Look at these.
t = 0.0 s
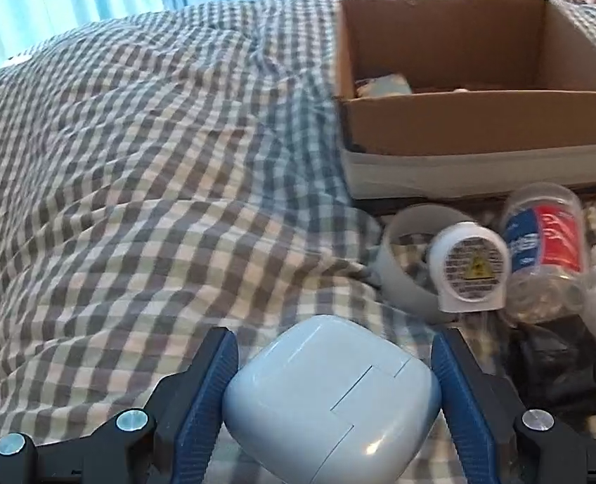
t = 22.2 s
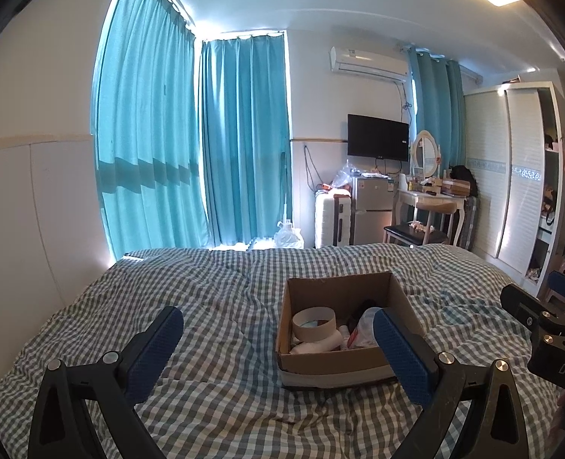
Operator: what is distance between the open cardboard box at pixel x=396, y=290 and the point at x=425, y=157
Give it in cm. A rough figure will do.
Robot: approx 248 cm
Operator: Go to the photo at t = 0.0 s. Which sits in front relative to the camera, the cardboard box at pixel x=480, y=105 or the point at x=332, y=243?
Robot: the cardboard box at pixel x=480, y=105
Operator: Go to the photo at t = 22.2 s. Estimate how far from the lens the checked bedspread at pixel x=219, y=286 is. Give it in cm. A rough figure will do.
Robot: 58 cm from the camera.
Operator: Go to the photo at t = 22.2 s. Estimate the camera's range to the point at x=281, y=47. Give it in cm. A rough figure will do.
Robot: Somewhere near 196 cm.
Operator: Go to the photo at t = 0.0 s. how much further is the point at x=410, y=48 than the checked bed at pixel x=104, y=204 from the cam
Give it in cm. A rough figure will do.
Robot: Around 13 cm, I think.
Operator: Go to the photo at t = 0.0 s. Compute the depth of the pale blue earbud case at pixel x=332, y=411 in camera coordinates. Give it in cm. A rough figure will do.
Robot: Close to 9 cm.
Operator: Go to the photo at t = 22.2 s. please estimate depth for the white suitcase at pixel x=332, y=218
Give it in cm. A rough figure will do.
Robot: It's about 202 cm away.
